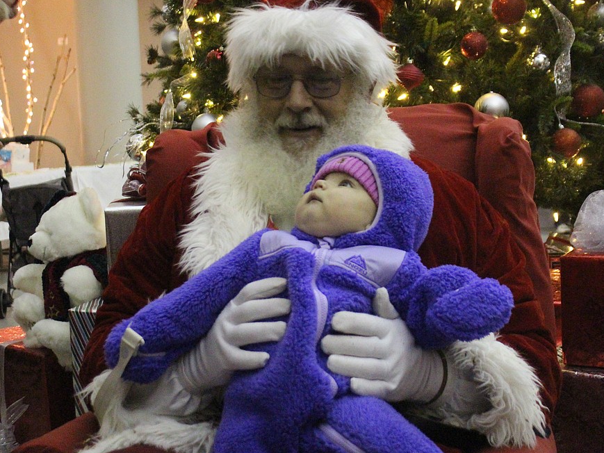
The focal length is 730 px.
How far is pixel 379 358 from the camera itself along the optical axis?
141cm

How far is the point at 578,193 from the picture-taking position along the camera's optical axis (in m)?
3.70

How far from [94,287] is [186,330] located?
109 cm

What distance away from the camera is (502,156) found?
2082mm

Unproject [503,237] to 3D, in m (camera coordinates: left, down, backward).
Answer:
(-0.50, 0.03, -1.82)

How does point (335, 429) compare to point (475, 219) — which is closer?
point (335, 429)

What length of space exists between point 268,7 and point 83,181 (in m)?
5.34

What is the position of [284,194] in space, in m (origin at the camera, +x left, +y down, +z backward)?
(0.04, -0.08, -1.88)

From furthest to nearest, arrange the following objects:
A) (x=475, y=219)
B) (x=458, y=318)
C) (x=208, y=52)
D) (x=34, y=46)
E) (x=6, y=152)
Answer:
(x=34, y=46) → (x=6, y=152) → (x=208, y=52) → (x=475, y=219) → (x=458, y=318)

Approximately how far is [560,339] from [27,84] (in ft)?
28.8

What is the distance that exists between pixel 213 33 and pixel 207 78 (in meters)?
0.27

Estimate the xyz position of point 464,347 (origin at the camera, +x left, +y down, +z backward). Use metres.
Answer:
(-0.33, 0.25, -1.49)

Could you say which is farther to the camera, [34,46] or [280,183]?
[34,46]

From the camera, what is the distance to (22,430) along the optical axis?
233 cm

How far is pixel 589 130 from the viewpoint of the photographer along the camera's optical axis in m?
3.68

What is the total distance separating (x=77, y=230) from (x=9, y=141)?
2164 millimetres

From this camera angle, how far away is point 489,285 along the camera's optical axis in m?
1.36

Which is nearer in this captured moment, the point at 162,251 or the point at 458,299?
the point at 458,299

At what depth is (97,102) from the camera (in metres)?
8.47

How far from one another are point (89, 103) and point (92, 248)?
641cm

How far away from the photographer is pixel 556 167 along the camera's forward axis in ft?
11.6

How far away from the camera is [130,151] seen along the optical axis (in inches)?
153

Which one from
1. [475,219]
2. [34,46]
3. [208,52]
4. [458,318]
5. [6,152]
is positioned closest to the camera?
[458,318]
